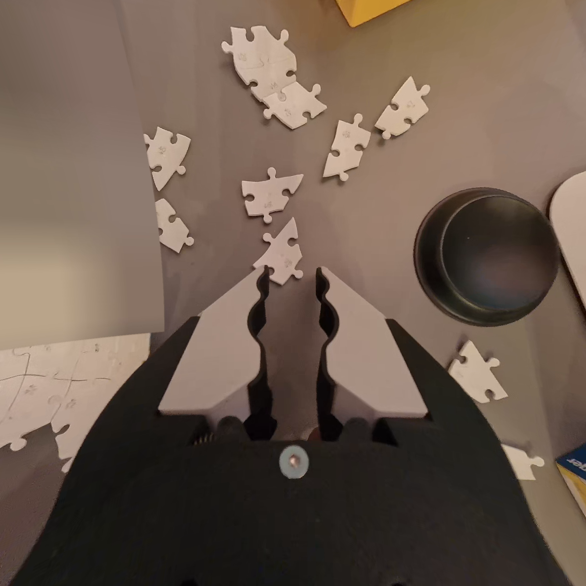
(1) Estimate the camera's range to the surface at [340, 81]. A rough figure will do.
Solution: around 17 centimeters
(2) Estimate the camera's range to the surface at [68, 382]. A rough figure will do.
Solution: around 15 centimeters
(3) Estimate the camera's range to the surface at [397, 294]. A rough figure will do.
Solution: around 16 centimeters
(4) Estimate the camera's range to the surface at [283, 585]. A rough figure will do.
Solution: around 4 centimeters
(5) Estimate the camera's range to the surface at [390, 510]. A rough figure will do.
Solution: around 4 centimeters
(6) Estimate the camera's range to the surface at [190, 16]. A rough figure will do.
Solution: around 17 centimeters
